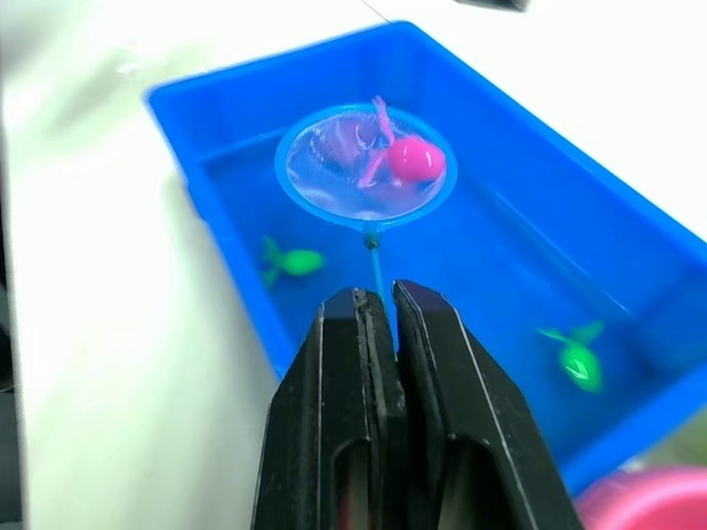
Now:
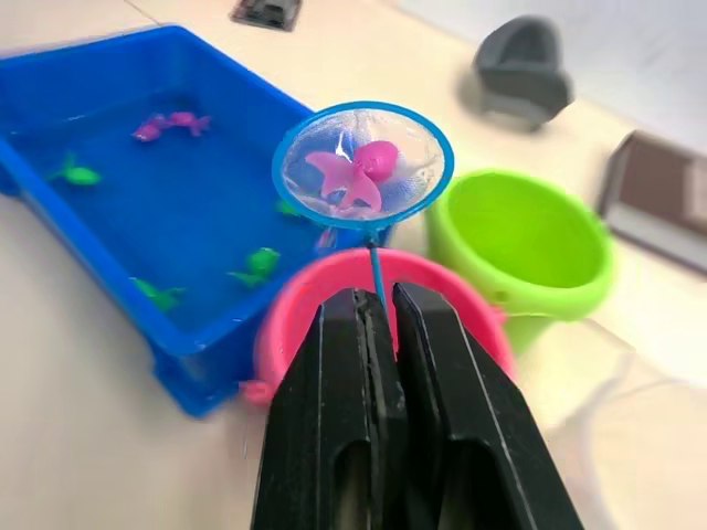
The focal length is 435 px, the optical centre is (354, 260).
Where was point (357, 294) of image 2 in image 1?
on the gripper
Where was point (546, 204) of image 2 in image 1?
out of view
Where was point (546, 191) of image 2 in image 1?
out of view
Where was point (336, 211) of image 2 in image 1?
moved
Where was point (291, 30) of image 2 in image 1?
[522, 8]
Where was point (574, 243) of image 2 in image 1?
out of view
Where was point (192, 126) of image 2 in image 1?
hidden
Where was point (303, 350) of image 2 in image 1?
on the gripper
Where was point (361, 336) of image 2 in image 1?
on the gripper
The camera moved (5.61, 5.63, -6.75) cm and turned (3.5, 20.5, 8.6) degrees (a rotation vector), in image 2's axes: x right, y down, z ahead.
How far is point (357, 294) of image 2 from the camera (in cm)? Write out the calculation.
Same point in image 1: it moves with the camera, so can't triangulate
Depth by eye ≈ 8.4 cm
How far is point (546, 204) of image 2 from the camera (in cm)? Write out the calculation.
Same point in image 1: out of view, so can't triangulate
Depth by eye ≈ 29.7 cm
